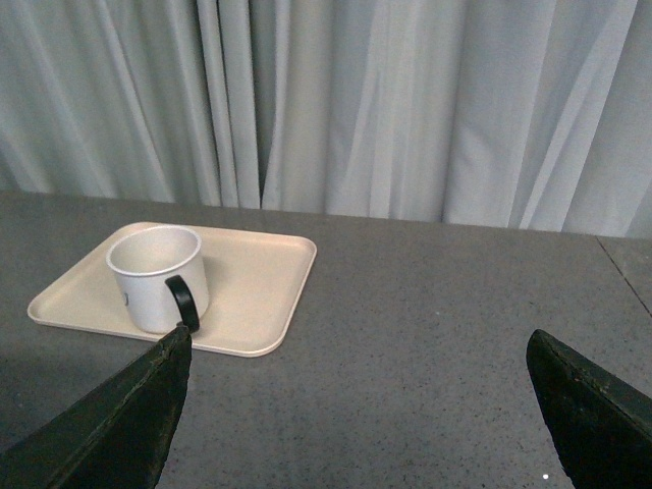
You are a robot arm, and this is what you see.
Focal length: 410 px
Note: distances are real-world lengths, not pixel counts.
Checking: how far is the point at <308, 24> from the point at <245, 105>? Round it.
Approximately 14 centimeters.
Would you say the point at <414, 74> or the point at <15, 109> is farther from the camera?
The point at <15, 109> is the more distant one.
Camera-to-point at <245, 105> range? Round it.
Estimated at 59 centimeters.
